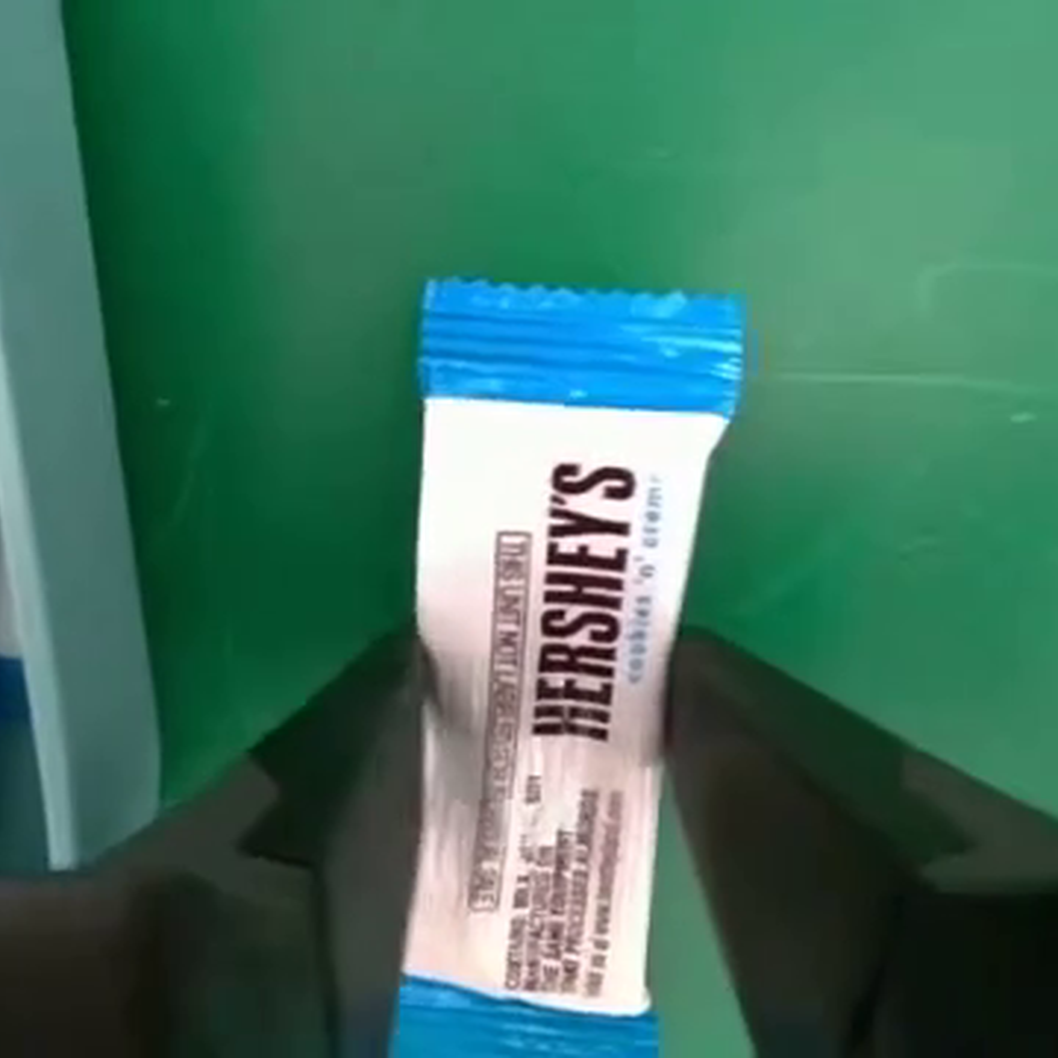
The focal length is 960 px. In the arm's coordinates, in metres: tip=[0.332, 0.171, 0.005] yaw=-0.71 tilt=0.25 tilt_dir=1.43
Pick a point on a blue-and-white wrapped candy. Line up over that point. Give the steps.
Blue-and-white wrapped candy: at (565, 677)
Spot straight below the gripper: (533, 691)
Offset right in the picture: about 0.004 m
Offset up in the picture: about 0.003 m
Picture right, in the arm's axes = (cos(yaw), sin(yaw)) = (cos(-0.71), sin(-0.71)) = (0.758, -0.652)
Picture up, in the arm's axes = (-sin(yaw), cos(yaw)) = (0.652, 0.758)
Move = offset right * picture right + offset up * picture up = 0.004 * (0.758, -0.652) + 0.003 * (0.652, 0.758) = (0.005, 0.000) m
New position = tip + move = (0.332, 0.171) + (0.005, 0.000) = (0.337, 0.171) m
Distance to move = sqrt(0.005^2 + 0.000^2) = 0.005 m
Lined up before the move (within 0.02 m)? 0.005 < 0.02, so yes
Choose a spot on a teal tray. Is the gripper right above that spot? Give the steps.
Teal tray: at (36, 442)
Spot straight below the gripper: (533, 691)
Offset right in the picture: about -0.041 m
Offset up in the picture: about 0.029 m
Picture right, in the arm's axes = (cos(yaw), sin(yaw)) = (cos(-0.71), sin(-0.71)) = (0.758, -0.652)
Picture up, in the arm's axes = (-sin(yaw), cos(yaw)) = (0.652, 0.758)
Move = offset right * picture right + offset up * picture up = -0.041 * (0.758, -0.652) + 0.029 * (0.652, 0.758) = (-0.012, 0.049) m
New position = tip + move = (0.332, 0.171) + (-0.012, 0.049) = (0.320, 0.220) m
Distance to move = sqrt((-0.012)^2 + 0.049^2) = 0.050 m
Lined up (within 0.02 m)? 0.050 >= 0.02, so no
